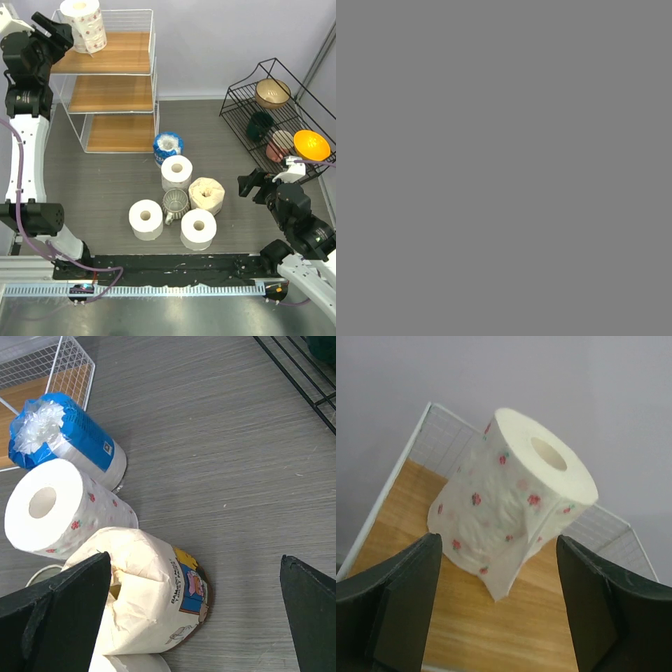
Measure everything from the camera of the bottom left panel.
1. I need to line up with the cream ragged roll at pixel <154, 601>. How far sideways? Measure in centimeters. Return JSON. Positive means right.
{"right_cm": -3.4}
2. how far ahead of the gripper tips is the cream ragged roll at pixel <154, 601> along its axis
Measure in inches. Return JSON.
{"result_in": 1.4}
